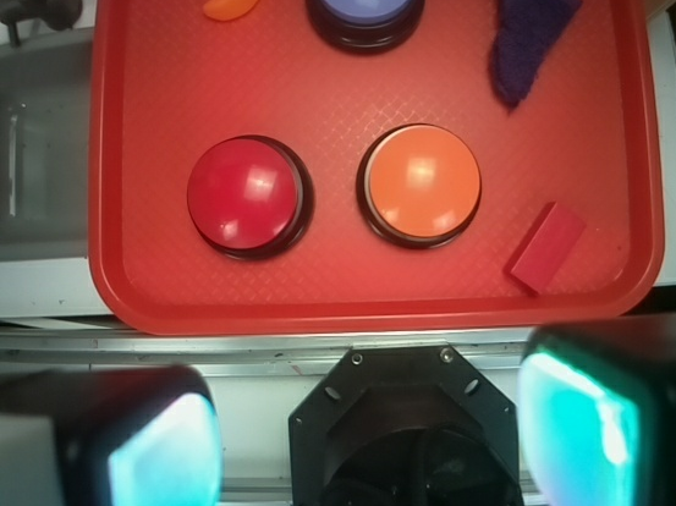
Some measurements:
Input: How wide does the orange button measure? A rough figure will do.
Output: Just about 8 centimetres.
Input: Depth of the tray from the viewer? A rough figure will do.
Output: 29 centimetres from the camera.
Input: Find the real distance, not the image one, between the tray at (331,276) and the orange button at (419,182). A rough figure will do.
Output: Estimated: 9 centimetres.
